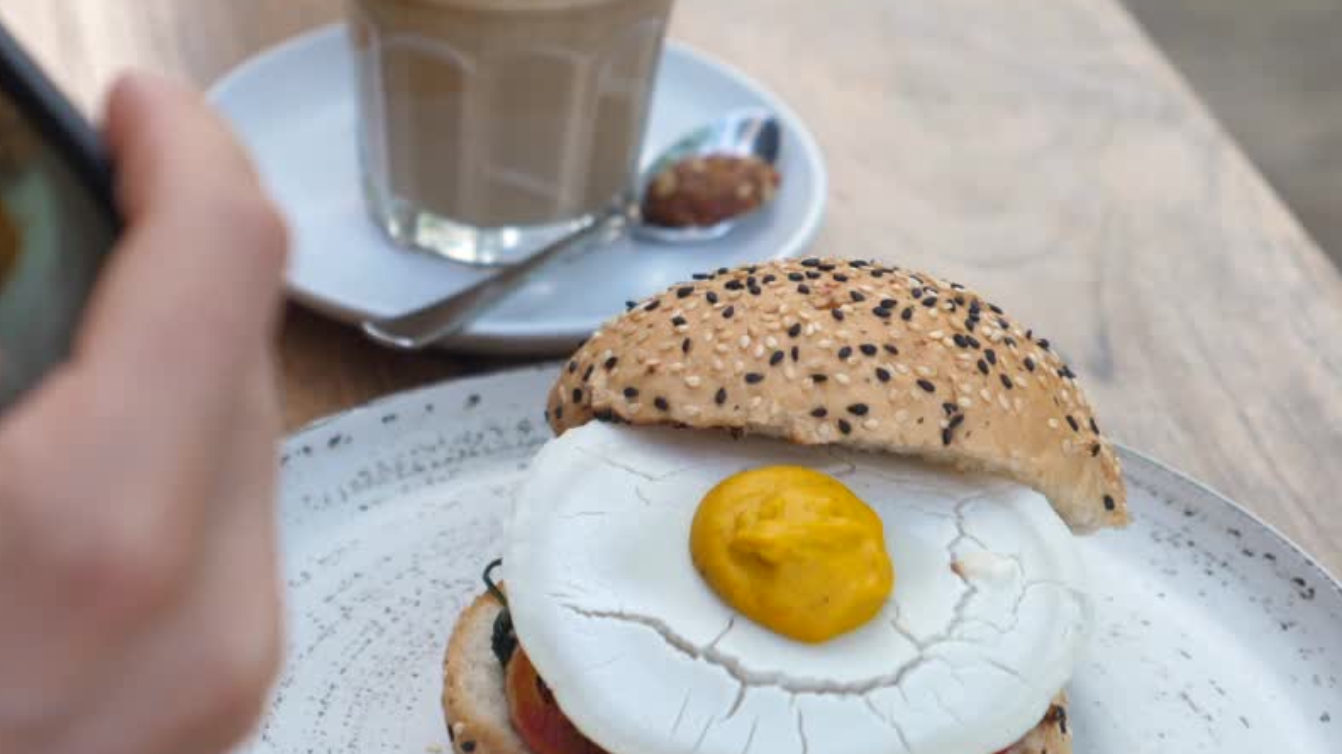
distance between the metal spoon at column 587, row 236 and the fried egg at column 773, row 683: 19.0cm.
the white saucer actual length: 13.6cm.
